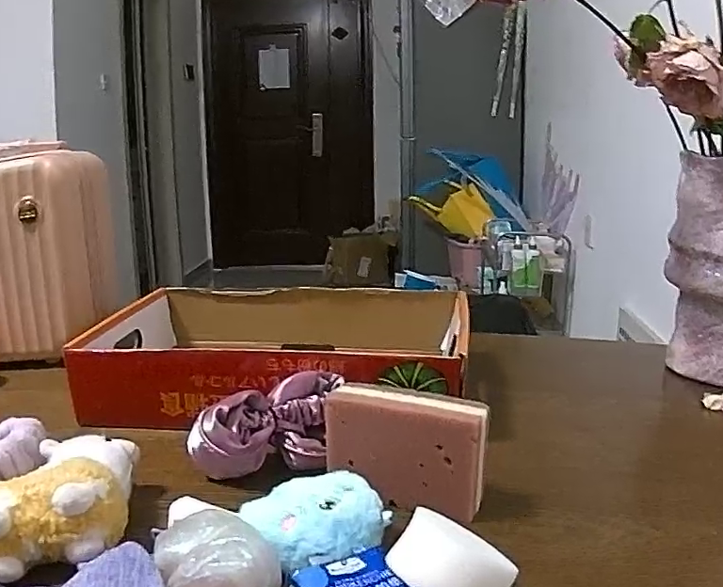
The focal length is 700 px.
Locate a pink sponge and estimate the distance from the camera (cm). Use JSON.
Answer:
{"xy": [409, 448], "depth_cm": 42.2}

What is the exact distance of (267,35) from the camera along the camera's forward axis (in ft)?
15.852

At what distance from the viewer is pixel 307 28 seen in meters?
4.813

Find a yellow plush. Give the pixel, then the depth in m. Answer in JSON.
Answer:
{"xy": [46, 514], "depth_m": 0.348}

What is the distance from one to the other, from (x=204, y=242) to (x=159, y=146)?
3.781 feet

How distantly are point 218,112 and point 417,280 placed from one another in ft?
8.249

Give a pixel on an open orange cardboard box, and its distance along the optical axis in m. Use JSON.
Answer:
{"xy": [267, 368], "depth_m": 0.530}

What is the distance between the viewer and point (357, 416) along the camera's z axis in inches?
17.02

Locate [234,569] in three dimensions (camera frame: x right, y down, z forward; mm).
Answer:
(-57, 121, 291)

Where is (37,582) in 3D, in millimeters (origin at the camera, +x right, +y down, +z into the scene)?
(-189, 158, 347)

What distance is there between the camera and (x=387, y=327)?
74.6cm

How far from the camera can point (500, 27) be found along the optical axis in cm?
307.6

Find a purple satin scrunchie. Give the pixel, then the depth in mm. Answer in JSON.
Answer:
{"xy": [258, 420], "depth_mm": 471}

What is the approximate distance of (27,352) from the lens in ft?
2.381

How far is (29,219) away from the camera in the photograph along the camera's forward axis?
0.692 meters

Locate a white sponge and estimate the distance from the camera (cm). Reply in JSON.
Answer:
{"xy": [451, 565], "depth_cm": 30.1}

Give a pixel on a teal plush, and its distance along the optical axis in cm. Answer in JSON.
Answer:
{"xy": [319, 514], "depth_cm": 35.7}

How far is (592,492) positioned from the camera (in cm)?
45.7

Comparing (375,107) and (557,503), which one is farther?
(375,107)

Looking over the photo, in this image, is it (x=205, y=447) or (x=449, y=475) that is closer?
(x=449, y=475)

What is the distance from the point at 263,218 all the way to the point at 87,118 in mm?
2112

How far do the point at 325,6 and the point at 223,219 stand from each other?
1754mm

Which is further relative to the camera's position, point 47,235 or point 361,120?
point 361,120
